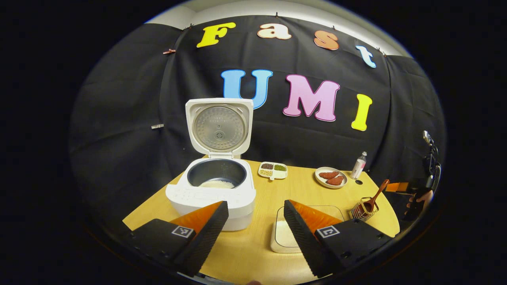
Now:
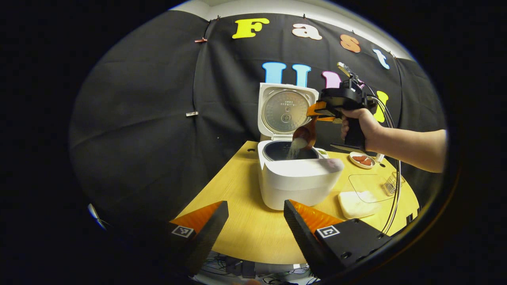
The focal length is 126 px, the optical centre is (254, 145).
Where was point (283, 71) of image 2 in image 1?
[241, 78]
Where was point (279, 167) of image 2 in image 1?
[177, 194]
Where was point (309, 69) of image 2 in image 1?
[270, 74]
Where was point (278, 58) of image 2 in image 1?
[238, 65]
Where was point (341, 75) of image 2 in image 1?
[310, 78]
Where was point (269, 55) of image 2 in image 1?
[229, 62]
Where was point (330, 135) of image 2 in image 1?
[298, 147]
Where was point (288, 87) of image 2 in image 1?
[217, 101]
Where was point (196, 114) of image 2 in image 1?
[161, 126]
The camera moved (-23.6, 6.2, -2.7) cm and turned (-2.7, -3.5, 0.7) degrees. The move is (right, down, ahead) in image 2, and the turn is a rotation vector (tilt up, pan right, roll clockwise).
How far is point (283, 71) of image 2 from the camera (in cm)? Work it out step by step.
In image 1: (241, 78)
Lens distortion: too large to triangulate
Estimated depth ≈ 70.2 cm
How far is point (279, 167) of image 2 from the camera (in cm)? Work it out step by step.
In image 1: (177, 194)
Lens distortion: too large to triangulate
Estimated depth ≈ 28.8 cm
